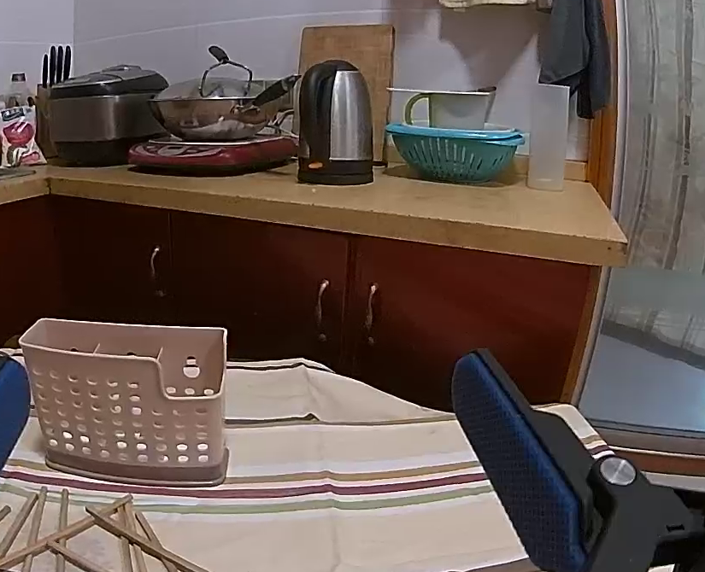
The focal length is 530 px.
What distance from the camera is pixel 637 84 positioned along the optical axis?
4.127 ft

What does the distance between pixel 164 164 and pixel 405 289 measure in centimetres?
57.4

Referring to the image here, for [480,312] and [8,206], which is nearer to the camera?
[480,312]

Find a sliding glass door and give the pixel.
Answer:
[690,152]

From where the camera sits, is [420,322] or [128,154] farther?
[128,154]

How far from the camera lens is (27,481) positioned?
41.7 cm

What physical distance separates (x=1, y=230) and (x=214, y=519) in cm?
84.2

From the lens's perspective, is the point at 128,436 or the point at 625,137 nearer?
the point at 128,436

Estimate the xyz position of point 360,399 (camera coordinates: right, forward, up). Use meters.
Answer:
(0.014, 0.689, -0.150)

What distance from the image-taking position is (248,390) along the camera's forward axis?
25.86 inches

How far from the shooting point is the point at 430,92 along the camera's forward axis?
104.7cm

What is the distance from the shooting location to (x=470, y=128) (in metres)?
1.051

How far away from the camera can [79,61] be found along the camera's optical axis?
157.3cm

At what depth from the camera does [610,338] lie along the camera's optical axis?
4.885 ft

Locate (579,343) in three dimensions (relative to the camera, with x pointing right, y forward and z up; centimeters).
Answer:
(34.5, 73.6, -9.4)

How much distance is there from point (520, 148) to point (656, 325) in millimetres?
778

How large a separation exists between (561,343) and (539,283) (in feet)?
0.329

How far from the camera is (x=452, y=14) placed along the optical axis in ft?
3.767
